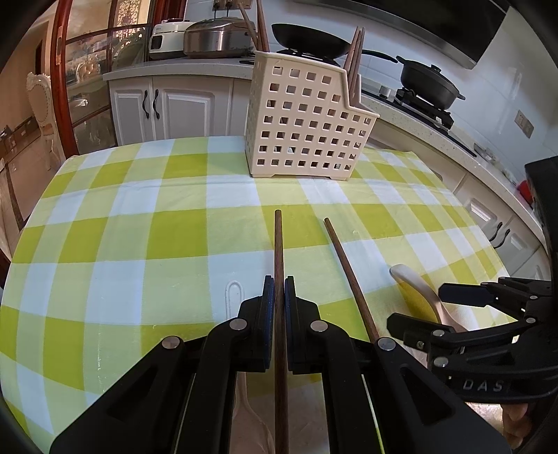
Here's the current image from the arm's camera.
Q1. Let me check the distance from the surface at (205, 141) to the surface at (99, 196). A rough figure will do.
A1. The 3D distance between the surface at (205, 141) and the surface at (99, 196) comes to 18 cm.

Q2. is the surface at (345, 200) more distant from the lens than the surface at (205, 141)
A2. no

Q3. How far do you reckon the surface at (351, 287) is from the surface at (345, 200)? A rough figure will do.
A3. The distance from the surface at (351, 287) to the surface at (345, 200) is 12 cm.

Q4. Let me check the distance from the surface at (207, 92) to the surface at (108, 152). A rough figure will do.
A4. The segment joining the surface at (207, 92) and the surface at (108, 152) has a length of 45 cm.

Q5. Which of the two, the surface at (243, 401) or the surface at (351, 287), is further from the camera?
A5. Of the two, the surface at (243, 401) and the surface at (351, 287), the farther is the surface at (351, 287).

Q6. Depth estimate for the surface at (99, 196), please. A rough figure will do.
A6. The surface at (99, 196) has a depth from the camera of 19 cm.

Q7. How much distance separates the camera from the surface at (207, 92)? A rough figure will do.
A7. The surface at (207, 92) is at a depth of 56 cm.

